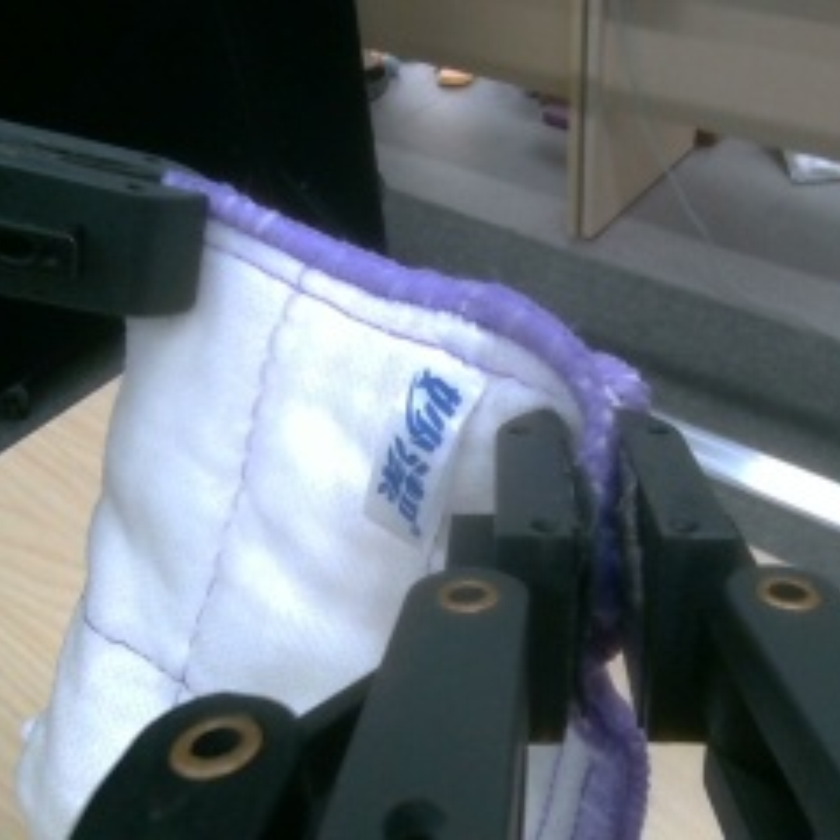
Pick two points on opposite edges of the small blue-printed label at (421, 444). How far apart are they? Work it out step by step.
Actual size ≈ 2.7 cm
Edges: (395, 533), (444, 373)
Apparent size = √((444 - 395)² + (533 - 373)²) = 167 px
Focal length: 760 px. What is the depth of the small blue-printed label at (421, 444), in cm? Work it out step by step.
Depth = focal length · actual size / apparent size = 760 · 2.7 / 167 = 12.3 cm
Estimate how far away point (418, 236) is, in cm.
184.5
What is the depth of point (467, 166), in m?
2.072
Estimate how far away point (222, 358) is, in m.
0.140
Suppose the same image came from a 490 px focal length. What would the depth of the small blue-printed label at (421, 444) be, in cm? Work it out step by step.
Depth = focal length · actual size / apparent size = 490 · 2.7 / 167 = 7.9 cm
